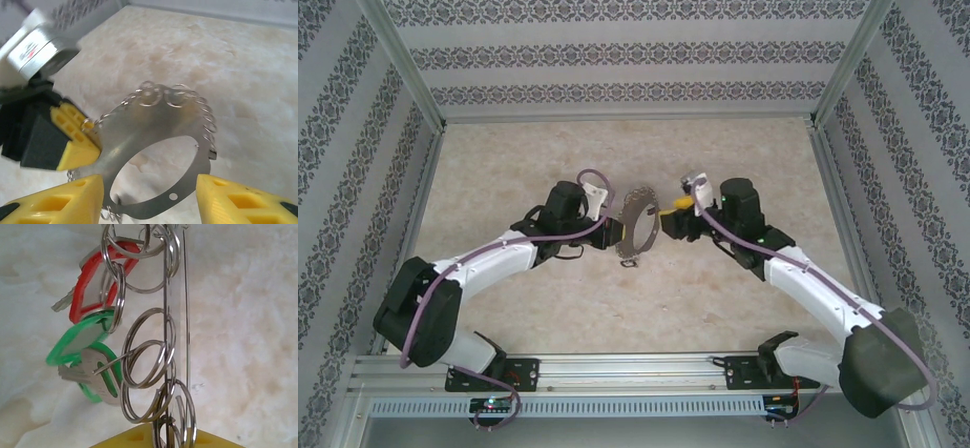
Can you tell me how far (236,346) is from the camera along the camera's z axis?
303mm

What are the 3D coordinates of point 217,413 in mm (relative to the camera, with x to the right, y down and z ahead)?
(69, 77, 260)

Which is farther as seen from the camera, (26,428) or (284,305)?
(284,305)

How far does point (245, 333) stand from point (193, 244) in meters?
0.125

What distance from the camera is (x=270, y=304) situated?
1.190 feet

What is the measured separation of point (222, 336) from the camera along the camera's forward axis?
296 mm

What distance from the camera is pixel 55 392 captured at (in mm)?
195

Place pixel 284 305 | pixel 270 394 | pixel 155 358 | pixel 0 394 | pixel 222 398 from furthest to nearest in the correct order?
pixel 284 305 > pixel 270 394 > pixel 222 398 > pixel 155 358 > pixel 0 394

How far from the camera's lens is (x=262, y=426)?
285 millimetres

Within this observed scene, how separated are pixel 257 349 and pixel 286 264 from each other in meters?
0.189

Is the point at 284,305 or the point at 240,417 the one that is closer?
the point at 240,417

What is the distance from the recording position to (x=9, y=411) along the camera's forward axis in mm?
178

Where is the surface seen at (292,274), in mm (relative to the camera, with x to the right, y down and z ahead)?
(236, -100, 421)

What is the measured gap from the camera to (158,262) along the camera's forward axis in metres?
0.281

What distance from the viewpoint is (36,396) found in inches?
7.42

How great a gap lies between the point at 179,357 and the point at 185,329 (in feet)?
0.105

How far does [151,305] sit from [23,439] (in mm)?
153

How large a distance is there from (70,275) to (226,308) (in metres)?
0.180

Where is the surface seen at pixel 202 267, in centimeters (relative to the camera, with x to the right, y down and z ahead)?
(6.4, -8.1, 31.4)

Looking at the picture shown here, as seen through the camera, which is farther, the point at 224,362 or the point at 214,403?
the point at 224,362

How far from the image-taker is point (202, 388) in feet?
0.854

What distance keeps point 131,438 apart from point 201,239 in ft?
0.980

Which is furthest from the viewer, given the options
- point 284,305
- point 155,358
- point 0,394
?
point 284,305
